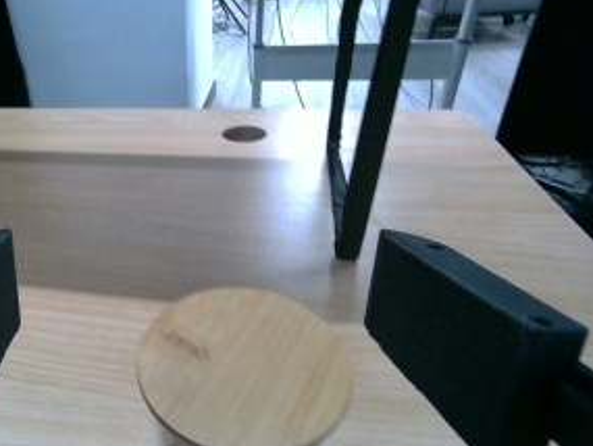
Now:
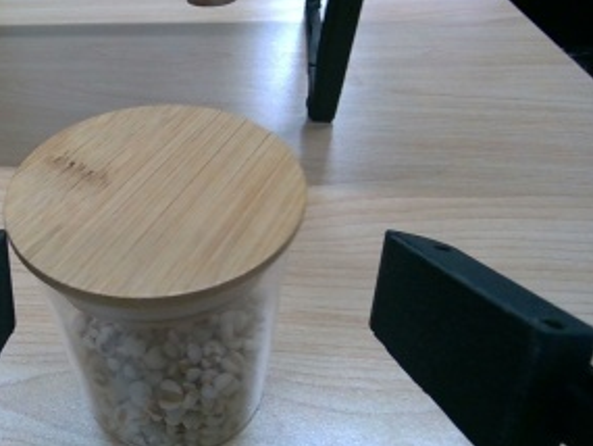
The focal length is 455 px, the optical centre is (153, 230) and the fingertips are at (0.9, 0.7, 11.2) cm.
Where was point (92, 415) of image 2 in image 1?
out of view
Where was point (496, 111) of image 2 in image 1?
[498, 252]
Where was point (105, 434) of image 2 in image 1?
out of view
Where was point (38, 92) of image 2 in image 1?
[99, 218]
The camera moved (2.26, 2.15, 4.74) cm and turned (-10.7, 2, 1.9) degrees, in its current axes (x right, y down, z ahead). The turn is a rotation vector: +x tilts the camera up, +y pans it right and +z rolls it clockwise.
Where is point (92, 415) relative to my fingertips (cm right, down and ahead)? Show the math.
Match in image 1: out of view, so can't triangulate
Estimated depth ≈ 14.7 cm
Right of the camera = (x - centre x) * depth / focal length = (92 - 153) * 14.7 / 455 = -2.0 cm
Down from the camera = (y - centre y) * depth / focal length = (415 - 230) * 14.7 / 455 = 6.0 cm
From the fingertips = (right, down, depth) - fingertips = (-2.0, 6.0, 14.7) - (0.9, 0.7, 11.2) = (-2.9, 5.3, 3.5) cm
Would the fingertips close on that exact spot? no
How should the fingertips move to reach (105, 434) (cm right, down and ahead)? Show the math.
Match in image 1: out of view, so can't triangulate
Estimated depth ≈ 14.6 cm
Right of the camera = (x - centre x) * depth / focal length = (105 - 153) * 14.6 / 455 = -1.5 cm
Down from the camera = (y - centre y) * depth / focal length = (434 - 230) * 14.6 / 455 = 6.5 cm
From the fingertips = (right, down, depth) - fingertips = (-1.5, 6.5, 14.6) - (0.9, 0.7, 11.2) = (-2.4, 5.8, 3.4) cm
Would the fingertips close on that exact spot? no
